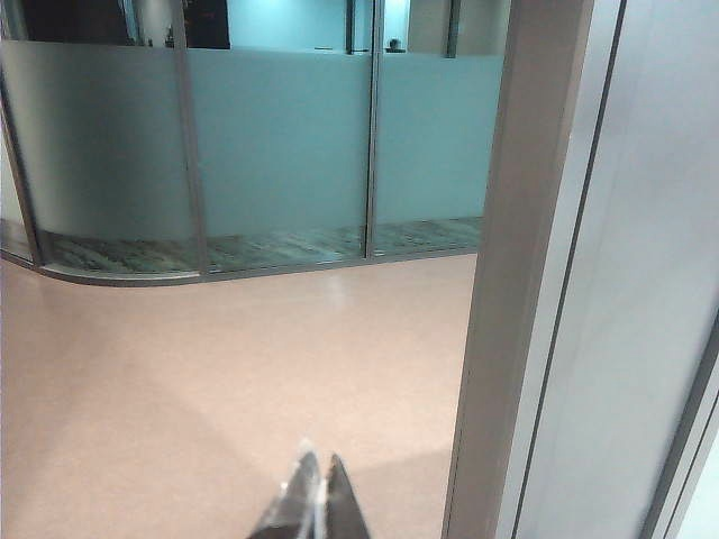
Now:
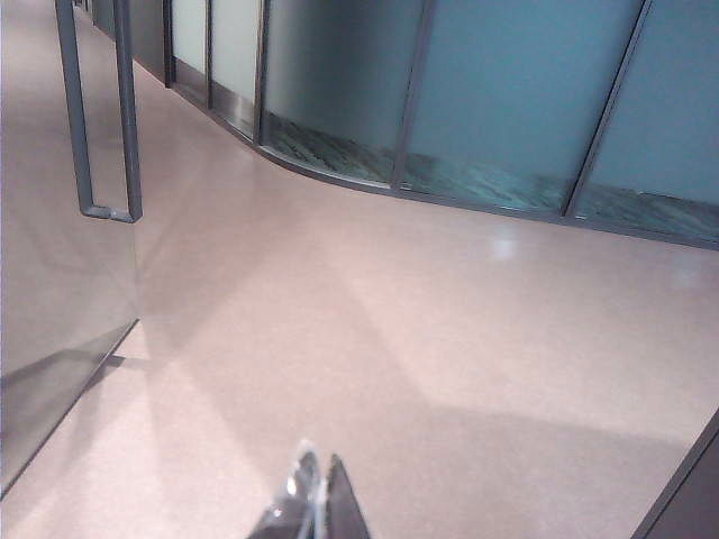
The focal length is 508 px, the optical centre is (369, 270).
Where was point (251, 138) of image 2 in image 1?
[30, 261]
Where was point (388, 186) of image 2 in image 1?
[197, 274]
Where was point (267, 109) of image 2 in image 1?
[41, 228]
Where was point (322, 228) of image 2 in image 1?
[138, 340]
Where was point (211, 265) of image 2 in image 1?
[19, 426]
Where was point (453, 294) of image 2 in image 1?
[285, 368]
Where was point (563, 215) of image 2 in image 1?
[365, 256]
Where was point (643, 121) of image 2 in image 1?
[403, 164]
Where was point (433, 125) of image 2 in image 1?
[224, 206]
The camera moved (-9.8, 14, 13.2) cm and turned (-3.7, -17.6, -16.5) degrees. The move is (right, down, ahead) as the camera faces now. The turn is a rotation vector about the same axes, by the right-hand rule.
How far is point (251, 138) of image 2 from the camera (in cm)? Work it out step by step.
Same point in image 1: (30, 261)
Lens distortion: small
With the camera's turn undone = (30, 261) rotated by (3.7, 17.6, 16.5) degrees = (237, 168)
Parallax in y = 168 - 138 = 30 px
Pixels from centre = 168 - 270 = -102 px
Depth = (focal length · move down - pixels from centre · move ahead) / parallax = (508 · 14 - (-102) · 13.2) / 30 = (7112 - (-1346.4)) / 30 = 8458.4 / 30 = 281.9 cm
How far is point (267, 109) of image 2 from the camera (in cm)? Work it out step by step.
Same point in image 1: (41, 228)
Lens distortion: small
With the camera's turn undone = (41, 228) rotated by (3.7, 17.6, 16.5) degrees = (252, 142)
Parallax in y = 142 - 109 = 33 px
Pixels from centre = 142 - 270 = -128 px
Depth = (focal length · move down - pixels from centre · move ahead) / parallax = (508 · 14 - (-128) · 13.2) / 33 = (7112 - (-1689.6)) / 33 = 8801.6 / 33 = 266.7 cm
